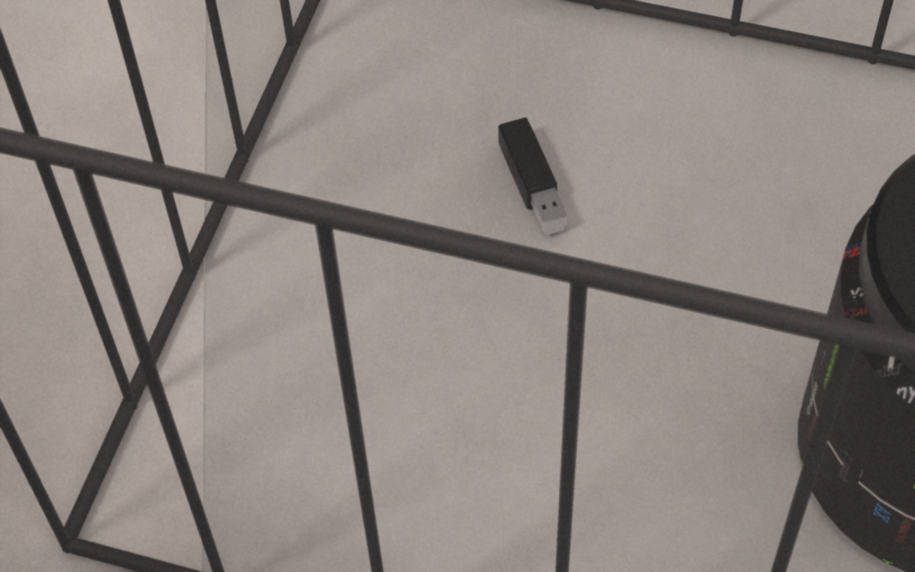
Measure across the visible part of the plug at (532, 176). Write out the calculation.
Physical span ~ 1.2 cm
Edge pixels: (516, 183), (550, 169)
Span in the image = sqrt((550 - 516)**2 + (183 - 169)**2) = 37 px
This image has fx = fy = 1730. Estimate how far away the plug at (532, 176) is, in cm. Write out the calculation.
Distance = focal length * physical span / span in the image = 1730 * 1.2 / 37 = 56.1 cm
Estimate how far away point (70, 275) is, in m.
0.54
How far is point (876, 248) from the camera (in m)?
0.41
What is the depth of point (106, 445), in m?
0.50
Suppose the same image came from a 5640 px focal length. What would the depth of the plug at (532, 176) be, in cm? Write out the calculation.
Distance = focal length * physical span / span in the image = 5640 * 1.2 / 37 = 182.9 cm
